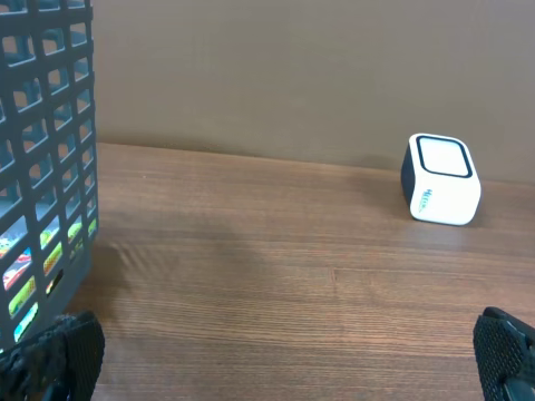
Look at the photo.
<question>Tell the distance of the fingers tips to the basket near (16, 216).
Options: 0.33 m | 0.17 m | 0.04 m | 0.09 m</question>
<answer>0.17 m</answer>
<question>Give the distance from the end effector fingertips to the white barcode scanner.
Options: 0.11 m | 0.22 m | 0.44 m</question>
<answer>0.44 m</answer>
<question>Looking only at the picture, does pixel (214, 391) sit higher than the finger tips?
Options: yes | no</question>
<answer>no</answer>
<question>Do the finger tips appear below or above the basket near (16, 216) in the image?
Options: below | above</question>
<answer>below</answer>
